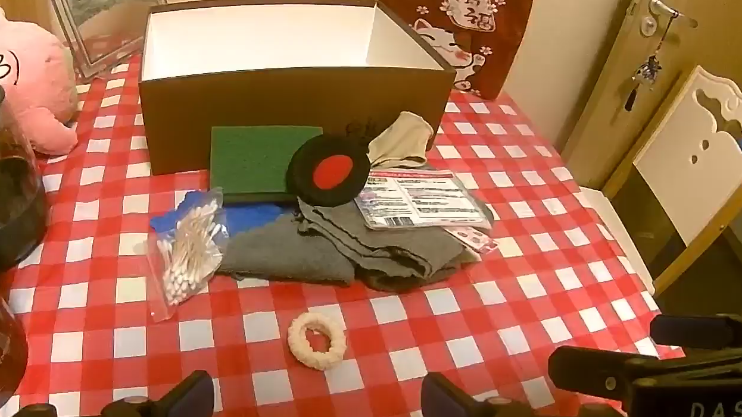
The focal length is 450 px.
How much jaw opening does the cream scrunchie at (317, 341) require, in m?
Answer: about 0.047 meters
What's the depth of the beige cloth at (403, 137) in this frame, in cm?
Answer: about 46.7 centimeters
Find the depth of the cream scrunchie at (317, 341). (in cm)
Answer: about 34.9 centimeters
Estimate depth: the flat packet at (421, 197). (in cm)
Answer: about 43.3 centimeters
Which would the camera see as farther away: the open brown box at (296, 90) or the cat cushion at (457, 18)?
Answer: the cat cushion
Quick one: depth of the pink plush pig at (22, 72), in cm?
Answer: about 37.3 centimeters
